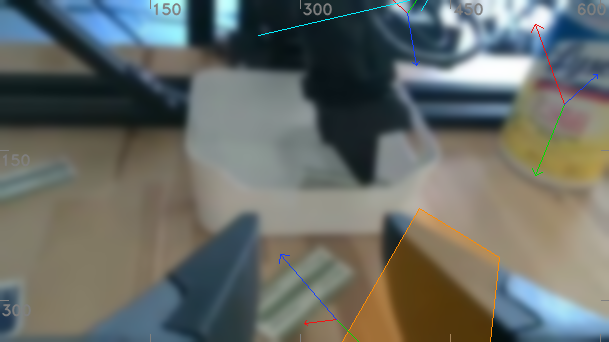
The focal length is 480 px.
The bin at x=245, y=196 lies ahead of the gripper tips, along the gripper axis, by 23 centimetres.
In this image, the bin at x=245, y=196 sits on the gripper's left.
